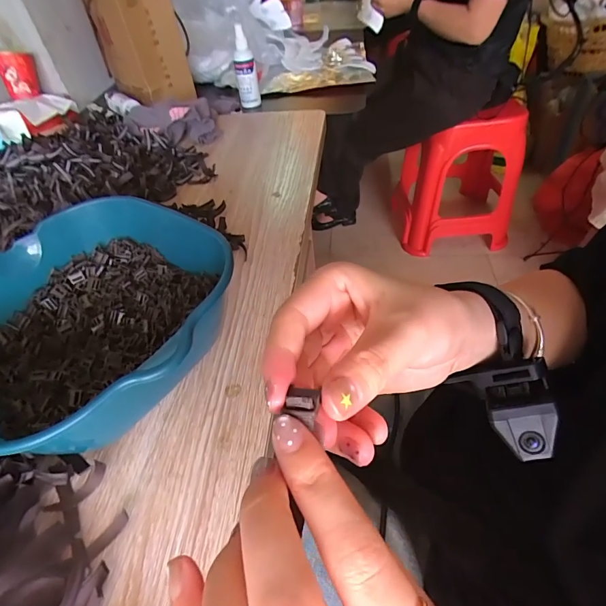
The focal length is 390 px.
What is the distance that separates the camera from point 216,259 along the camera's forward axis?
317 mm

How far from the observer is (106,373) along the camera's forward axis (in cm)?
27.5

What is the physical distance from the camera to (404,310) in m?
0.16

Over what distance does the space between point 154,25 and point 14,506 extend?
0.78 metres

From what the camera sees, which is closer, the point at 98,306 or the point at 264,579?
the point at 264,579

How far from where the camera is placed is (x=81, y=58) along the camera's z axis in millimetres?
851

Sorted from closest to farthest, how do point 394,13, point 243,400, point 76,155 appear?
point 243,400 → point 76,155 → point 394,13

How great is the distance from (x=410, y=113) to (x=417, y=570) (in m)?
1.18

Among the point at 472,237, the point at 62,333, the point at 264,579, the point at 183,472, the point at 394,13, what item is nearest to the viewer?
the point at 264,579

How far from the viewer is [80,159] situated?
49.2 centimetres

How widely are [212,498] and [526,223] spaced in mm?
1551

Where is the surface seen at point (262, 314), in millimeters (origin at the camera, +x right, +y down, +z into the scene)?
(-37, 11, 357)

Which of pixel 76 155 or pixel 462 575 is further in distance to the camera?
pixel 76 155

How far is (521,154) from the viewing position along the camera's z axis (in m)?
1.28

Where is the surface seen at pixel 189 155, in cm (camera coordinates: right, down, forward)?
(-17.5, -22.7, 59.5)

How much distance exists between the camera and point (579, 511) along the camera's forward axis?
217 mm

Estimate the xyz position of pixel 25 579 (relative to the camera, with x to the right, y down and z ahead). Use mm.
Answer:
(-163, 163, 227)

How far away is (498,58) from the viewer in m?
1.05

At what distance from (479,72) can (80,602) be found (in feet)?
4.44

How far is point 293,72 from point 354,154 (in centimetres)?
46.0

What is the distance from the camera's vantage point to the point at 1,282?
0.34 metres

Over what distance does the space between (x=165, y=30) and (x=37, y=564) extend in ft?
2.73

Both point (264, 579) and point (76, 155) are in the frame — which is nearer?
point (264, 579)
